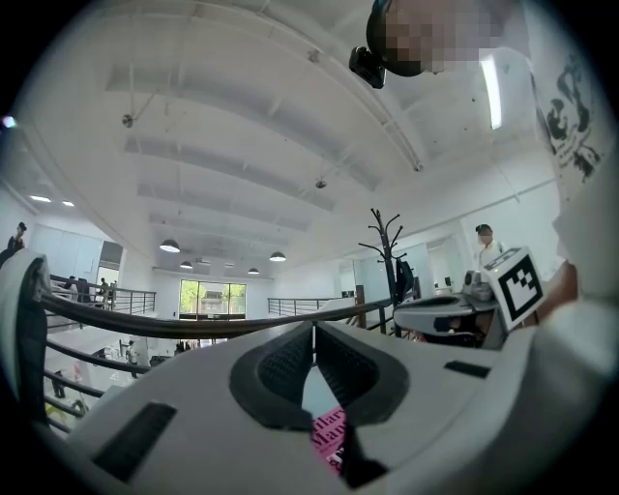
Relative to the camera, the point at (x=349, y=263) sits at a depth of 4.81 meters.
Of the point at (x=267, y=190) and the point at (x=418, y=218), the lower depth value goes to the point at (x=418, y=218).
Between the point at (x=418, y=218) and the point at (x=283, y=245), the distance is 5.09 meters.
